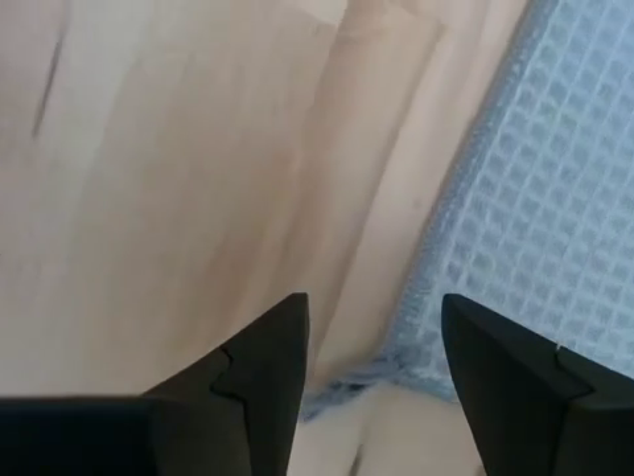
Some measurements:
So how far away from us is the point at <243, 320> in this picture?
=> 11.5 cm, roughly.
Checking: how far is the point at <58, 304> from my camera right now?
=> Somewhere near 10.9 cm.
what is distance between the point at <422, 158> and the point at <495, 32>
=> Approximately 4.1 cm.
